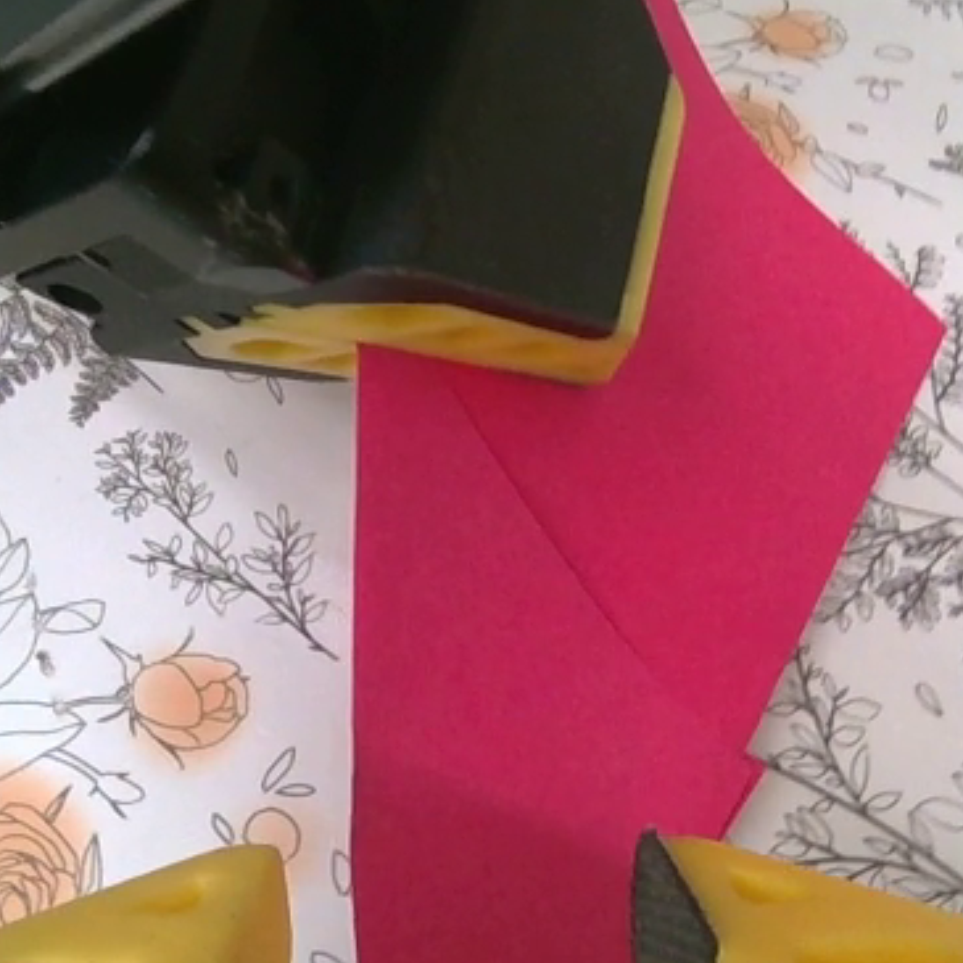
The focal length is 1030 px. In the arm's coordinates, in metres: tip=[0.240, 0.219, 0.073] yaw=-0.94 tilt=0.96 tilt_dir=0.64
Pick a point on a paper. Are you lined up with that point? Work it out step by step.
Paper: at (658, 526)
Where the gripper would land if it went straight down: (470, 954)
Offset right in the image ≈ 0.033 m
Offset up in the image ≈ 0.064 m
Image right, in the arm's axes = (cos(yaw), sin(yaw)) = (cos(-0.94), sin(-0.94)) = (0.590, -0.808)
Image up, in the arm's axes = (-sin(yaw), cos(yaw)) = (0.808, 0.590)
Move = offset right · image right + offset up · image up = 0.033 · (0.590, -0.808) + 0.064 · (0.808, 0.590) = (0.071, 0.011) m
Goal = tip + move = (0.240, 0.219) + (0.071, 0.011) = (0.311, 0.230) m
Distance to move = √(0.071² + 0.011²) = 0.072 m
Lined up (within 0.02 m)? 0.072 ≥ 0.02, so no
